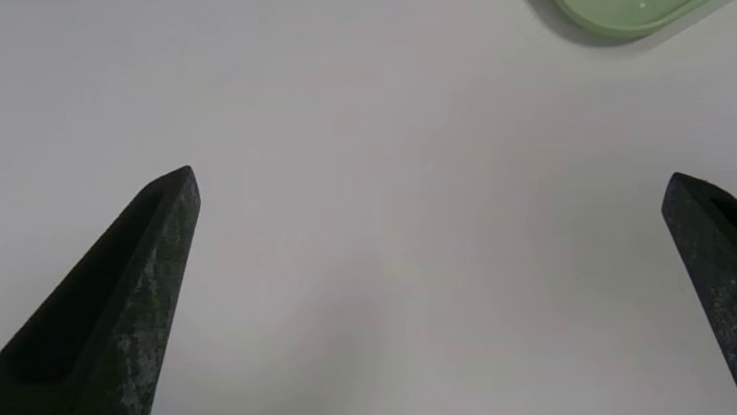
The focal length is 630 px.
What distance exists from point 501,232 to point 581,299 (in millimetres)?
43

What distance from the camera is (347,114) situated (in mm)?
295

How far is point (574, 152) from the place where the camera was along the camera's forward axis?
27.5cm

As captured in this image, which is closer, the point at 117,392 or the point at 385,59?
the point at 117,392

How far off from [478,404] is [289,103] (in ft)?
0.529

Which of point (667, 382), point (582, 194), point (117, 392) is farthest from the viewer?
point (582, 194)

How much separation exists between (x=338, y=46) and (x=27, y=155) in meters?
0.165

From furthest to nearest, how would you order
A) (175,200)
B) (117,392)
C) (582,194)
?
1. (582,194)
2. (175,200)
3. (117,392)

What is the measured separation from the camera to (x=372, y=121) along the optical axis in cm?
29.3

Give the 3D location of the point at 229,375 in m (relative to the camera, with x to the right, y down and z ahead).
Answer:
(-0.061, 0.074, 0.275)

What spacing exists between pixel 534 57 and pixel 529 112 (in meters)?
0.027

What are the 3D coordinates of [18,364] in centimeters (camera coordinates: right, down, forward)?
(-4.3, 1.9, 7.7)

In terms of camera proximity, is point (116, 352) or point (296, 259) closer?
point (116, 352)

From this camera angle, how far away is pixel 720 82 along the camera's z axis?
0.895 feet

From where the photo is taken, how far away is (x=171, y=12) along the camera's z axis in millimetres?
322

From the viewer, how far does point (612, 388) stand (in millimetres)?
251

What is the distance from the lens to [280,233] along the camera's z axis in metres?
0.287

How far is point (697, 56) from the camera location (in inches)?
10.90

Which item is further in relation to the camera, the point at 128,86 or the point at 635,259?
the point at 128,86

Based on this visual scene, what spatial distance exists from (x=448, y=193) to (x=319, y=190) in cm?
5.8

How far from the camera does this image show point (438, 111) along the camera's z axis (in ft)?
0.948

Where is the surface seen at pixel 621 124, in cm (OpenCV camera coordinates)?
(11.3, -3.7, 27.5)

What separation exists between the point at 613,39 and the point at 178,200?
23.8cm
